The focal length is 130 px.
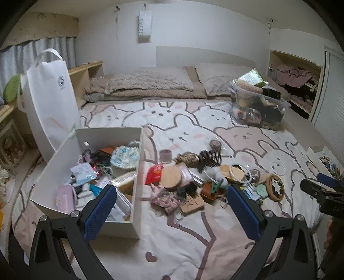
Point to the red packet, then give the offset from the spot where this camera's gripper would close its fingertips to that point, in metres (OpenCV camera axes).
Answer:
[154, 176], offset (-0.048, 0.046, 0.243)

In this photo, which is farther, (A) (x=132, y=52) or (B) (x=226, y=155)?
(A) (x=132, y=52)

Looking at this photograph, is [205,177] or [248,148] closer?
[205,177]

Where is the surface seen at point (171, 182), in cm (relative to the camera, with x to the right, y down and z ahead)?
(0.3, 9.2, 34.3)

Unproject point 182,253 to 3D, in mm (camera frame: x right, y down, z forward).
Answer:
(25, 227, 216)

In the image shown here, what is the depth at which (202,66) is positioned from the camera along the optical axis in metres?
1.04

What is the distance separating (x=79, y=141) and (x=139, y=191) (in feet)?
1.06

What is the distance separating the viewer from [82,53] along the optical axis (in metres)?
0.89

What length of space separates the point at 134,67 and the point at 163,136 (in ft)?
3.27

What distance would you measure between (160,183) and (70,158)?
32.0 cm

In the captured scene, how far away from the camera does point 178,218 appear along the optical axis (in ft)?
0.95

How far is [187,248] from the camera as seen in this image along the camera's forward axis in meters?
0.23

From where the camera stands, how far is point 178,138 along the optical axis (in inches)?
21.84

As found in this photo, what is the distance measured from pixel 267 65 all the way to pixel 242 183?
1729 mm

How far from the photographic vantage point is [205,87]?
94.3 cm

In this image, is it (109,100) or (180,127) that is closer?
(180,127)

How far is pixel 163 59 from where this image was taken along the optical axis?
1.10 meters

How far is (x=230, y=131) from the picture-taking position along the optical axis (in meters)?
0.61

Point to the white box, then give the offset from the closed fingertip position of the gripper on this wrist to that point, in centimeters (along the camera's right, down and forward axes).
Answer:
[138,172], offset (-7.0, 1.8, 14.3)
